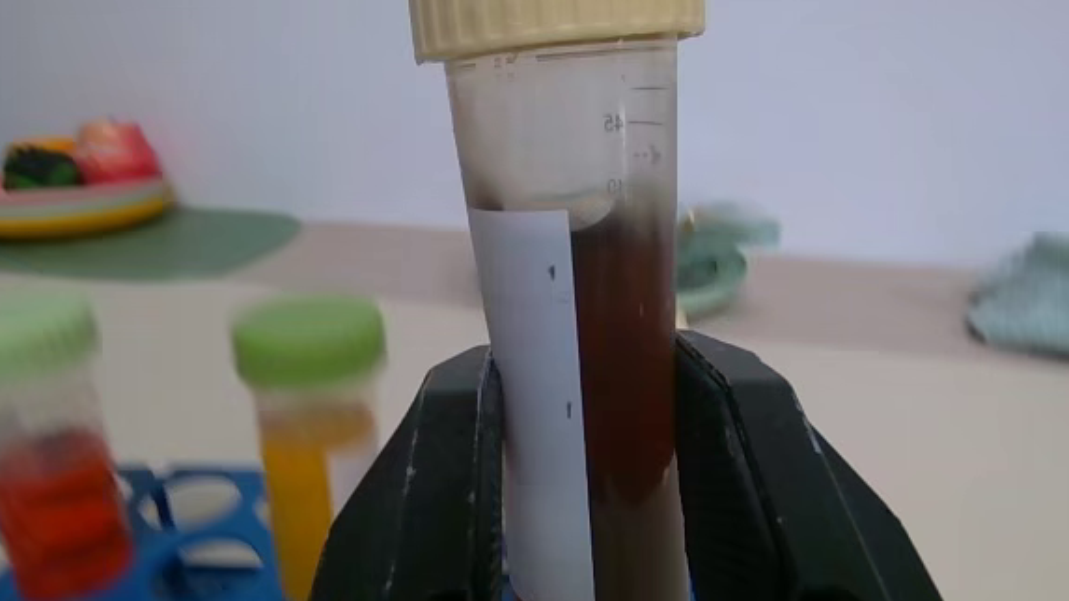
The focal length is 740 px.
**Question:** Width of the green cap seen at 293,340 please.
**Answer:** 0.035 metres

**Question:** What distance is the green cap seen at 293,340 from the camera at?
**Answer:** 0.165 metres

